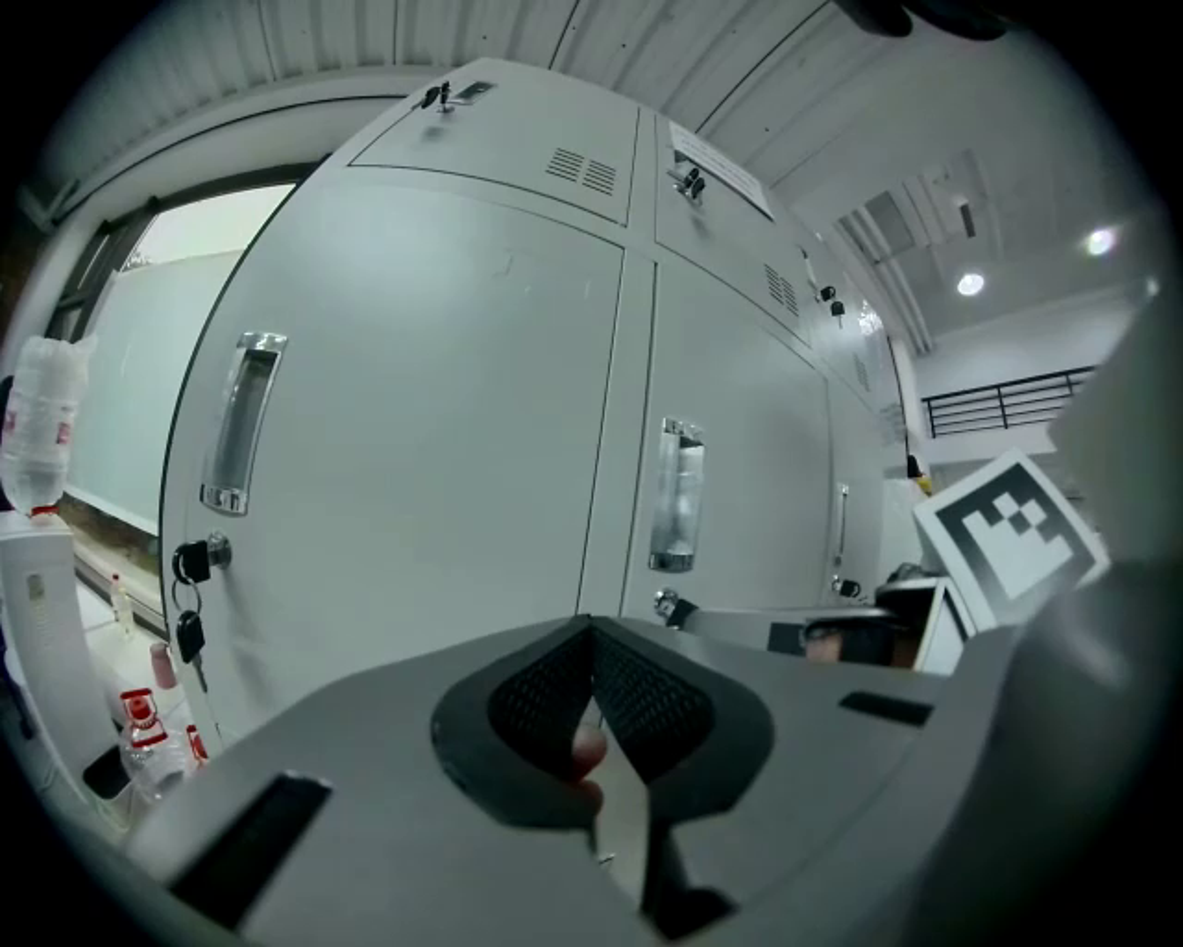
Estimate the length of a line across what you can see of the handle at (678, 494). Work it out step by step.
Actual size ≈ 11.0 cm
Opposite edges: (671, 572), (685, 425)
Apparent size = sqrt((685 - 671)^2 + (572 - 425)^2) = 148 px
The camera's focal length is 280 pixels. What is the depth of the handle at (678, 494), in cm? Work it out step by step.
Depth = focal length * actual size / apparent size = 280 * 11.0 / 148 = 20.8 cm
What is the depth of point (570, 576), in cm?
16.4
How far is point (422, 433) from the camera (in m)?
0.14
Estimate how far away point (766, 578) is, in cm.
23.3
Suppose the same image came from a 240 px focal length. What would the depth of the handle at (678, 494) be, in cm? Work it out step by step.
Depth = focal length * actual size / apparent size = 240 * 11.0 / 148 = 17.8 cm
